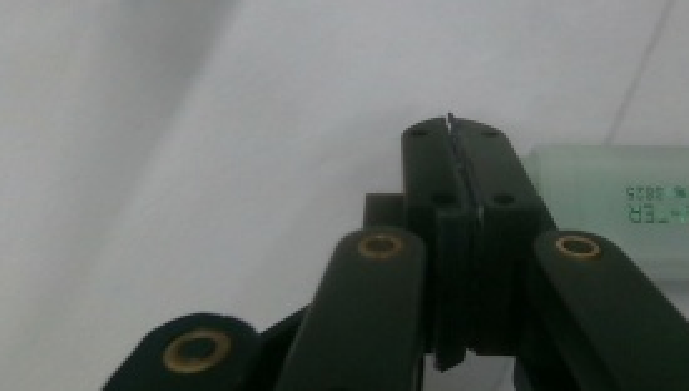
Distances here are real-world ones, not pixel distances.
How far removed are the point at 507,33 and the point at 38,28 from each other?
10.2cm

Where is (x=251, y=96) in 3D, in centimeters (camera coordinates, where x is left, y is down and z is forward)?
(1.9, -2.1, 11.8)

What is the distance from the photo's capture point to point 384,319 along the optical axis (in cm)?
6.5

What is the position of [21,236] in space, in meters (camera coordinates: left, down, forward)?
(0.065, 0.009, 0.117)

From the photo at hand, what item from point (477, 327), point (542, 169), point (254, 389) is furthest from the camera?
point (542, 169)

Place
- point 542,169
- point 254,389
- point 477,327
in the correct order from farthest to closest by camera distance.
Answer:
point 542,169 > point 477,327 > point 254,389

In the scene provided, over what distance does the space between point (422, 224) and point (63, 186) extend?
0.077m

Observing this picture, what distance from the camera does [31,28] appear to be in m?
0.128

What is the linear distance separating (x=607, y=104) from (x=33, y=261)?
0.398 feet

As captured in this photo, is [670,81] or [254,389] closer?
[254,389]

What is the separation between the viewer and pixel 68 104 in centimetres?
12.3

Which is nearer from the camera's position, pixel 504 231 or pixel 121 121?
pixel 504 231

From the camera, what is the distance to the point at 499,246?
82mm

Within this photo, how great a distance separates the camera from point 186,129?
4.64 inches

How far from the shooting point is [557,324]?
6.7cm

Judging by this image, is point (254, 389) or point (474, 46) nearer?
point (254, 389)

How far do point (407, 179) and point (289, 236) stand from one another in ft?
0.100

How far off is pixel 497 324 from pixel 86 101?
9.6cm

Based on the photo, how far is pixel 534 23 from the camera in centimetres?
11.3

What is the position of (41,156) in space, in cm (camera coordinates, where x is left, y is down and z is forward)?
(6.2, -0.8, 12.1)

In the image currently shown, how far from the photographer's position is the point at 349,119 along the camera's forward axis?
4.48 inches

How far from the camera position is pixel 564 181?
0.343 ft

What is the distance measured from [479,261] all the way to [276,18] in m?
0.071
